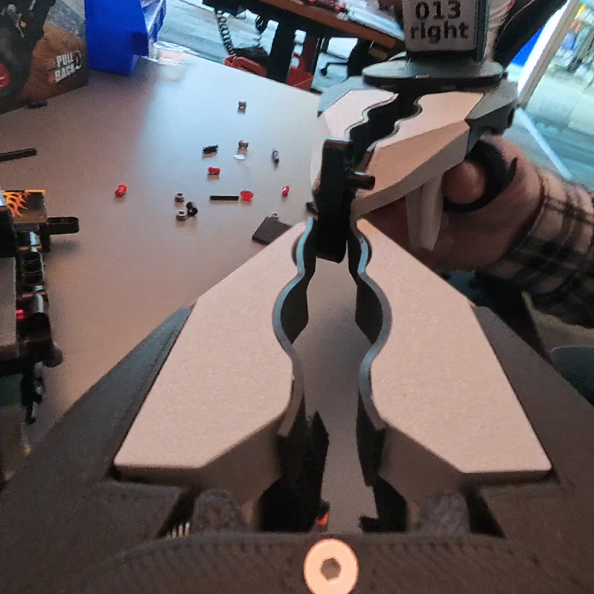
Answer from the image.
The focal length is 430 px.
Prompt: If I'm looking through this camera, how far away is point (538, 280)?
Options: 49.8 centimetres | 29.7 centimetres
Response: 29.7 centimetres

Prompt: In this image, is point (1, 453) over 9 centimetres away from the camera?
Options: No | Yes
Response: Yes

Prompt: Estimate how far from the lens point (464, 115) is.
Options: 9.1 centimetres | 16.0 centimetres | 5.2 centimetres
Response: 16.0 centimetres

Prompt: Distance of point (6, 204) from the lens?
Options: 12.1 centimetres | 6.8 centimetres | 3.8 centimetres | 21.8 centimetres
Response: 21.8 centimetres

Prompt: What depth does the camera see point (304, 216) at?
Options: 37.2 centimetres | 18.7 centimetres | 9.4 centimetres
Response: 37.2 centimetres

Prompt: Length of the straight line joining point (1, 453) and point (304, 216)?
Options: 57.1 centimetres | 124.9 centimetres | 26.1 centimetres | 273.5 centimetres
Response: 26.1 centimetres

Prompt: Pick the farther one: point (274, 503) or point (194, 74).
Options: point (194, 74) | point (274, 503)
Response: point (194, 74)

